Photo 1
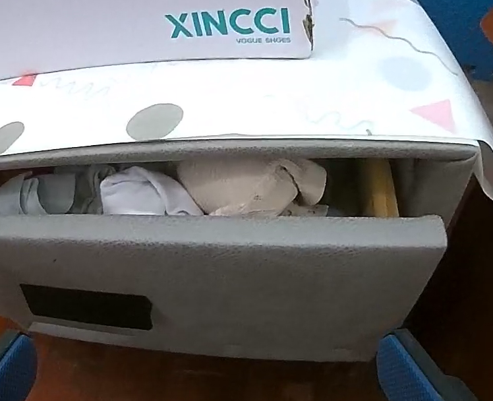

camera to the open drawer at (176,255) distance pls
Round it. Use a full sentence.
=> Along the camera's viewing axis, the open drawer at (176,255) is 19 centimeters out.
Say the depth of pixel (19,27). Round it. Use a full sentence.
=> The camera sees pixel (19,27) at a depth of 22 centimeters.
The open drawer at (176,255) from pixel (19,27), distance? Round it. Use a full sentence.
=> As the crow flies, the open drawer at (176,255) to pixel (19,27) is 19 centimeters.
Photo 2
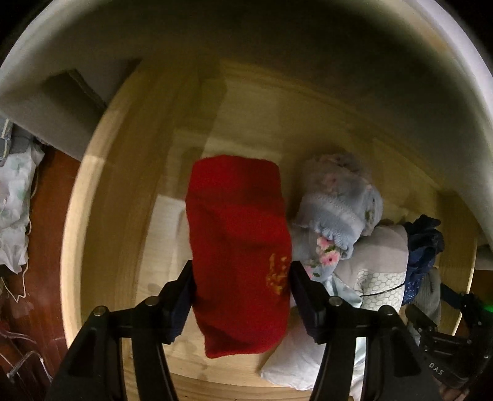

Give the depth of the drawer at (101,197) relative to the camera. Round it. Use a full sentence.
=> In camera coordinates, the drawer at (101,197) has a depth of 7 centimeters.
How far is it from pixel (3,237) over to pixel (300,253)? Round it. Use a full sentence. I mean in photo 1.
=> The vector from pixel (3,237) to pixel (300,253) has a length of 16 centimeters.
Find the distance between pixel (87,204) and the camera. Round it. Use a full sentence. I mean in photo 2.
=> Pixel (87,204) appears at a camera distance of 6 centimeters.
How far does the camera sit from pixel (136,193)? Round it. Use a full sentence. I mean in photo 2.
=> Looking through the camera, pixel (136,193) is about 10 centimeters away.
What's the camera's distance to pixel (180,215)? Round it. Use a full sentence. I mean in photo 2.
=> The distance between the lens and pixel (180,215) is 13 centimeters.
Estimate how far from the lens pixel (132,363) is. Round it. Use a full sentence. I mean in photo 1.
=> Pixel (132,363) is at a depth of 56 centimeters.
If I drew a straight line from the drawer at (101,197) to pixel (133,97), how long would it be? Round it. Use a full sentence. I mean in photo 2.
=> The Euclidean distance from the drawer at (101,197) to pixel (133,97) measures 5 centimeters.
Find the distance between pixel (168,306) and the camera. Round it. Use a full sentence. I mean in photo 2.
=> In camera coordinates, pixel (168,306) has a depth of 7 centimeters.
